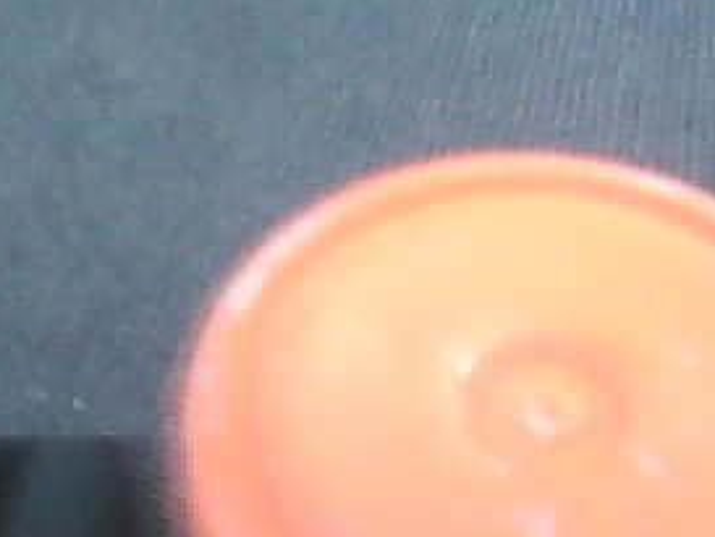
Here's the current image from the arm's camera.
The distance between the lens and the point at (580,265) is 9.2 cm.
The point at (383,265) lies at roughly 9.2 cm from the camera.
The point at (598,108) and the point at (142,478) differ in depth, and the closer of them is the point at (142,478).
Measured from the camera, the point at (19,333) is 17.8 cm away.
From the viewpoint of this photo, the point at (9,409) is 16.9 cm away.
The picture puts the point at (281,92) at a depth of 21.4 cm.
